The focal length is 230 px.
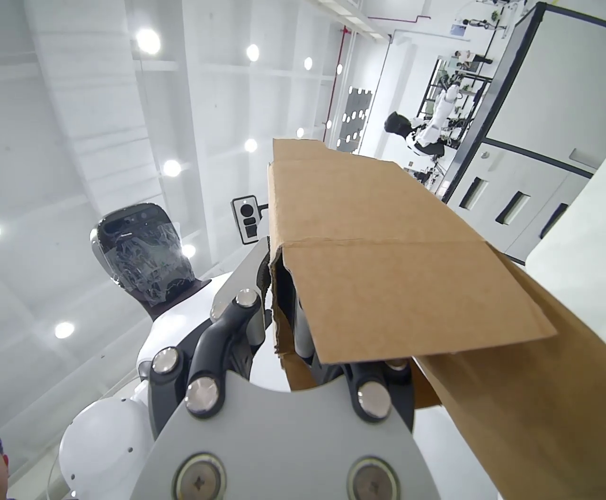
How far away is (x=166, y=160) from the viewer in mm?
3059

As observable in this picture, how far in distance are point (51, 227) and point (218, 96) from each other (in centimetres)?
265.1

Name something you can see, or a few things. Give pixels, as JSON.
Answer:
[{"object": "carton wall", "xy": [369, 246]}]

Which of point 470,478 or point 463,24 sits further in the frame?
point 463,24

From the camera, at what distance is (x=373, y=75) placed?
6559 mm

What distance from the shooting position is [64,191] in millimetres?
2156

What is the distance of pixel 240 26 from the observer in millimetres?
3221

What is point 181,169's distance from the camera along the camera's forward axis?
327.4 cm

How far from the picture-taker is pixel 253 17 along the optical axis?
129.98 inches

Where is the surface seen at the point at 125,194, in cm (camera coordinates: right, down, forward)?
(-192.5, -58.7, 261.9)

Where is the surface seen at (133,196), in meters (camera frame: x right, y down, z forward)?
(-1.888, -0.575, 2.705)

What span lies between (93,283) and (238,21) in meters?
4.153

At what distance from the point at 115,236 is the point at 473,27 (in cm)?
774.7

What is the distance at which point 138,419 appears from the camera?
0.279m

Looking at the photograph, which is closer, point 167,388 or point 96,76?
point 167,388

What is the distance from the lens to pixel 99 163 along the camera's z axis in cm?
230.6

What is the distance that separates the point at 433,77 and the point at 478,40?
1.394 metres

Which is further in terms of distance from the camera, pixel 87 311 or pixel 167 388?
pixel 87 311
